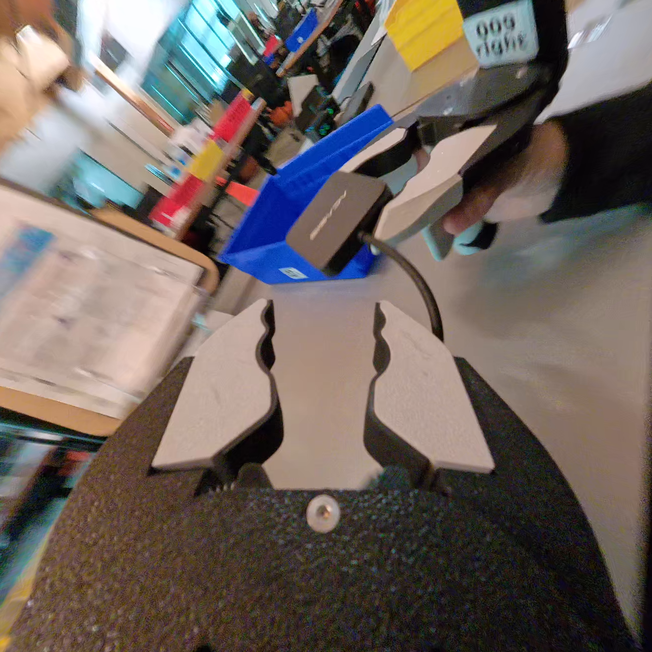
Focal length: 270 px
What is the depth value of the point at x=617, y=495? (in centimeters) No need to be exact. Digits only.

15

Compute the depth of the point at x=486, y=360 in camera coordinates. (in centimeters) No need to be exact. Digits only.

23

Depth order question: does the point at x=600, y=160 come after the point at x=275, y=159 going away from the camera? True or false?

False

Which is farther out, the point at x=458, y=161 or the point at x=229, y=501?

point at x=458, y=161

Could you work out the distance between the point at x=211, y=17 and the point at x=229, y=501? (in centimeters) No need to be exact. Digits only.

768

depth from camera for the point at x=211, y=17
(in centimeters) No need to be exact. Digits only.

491

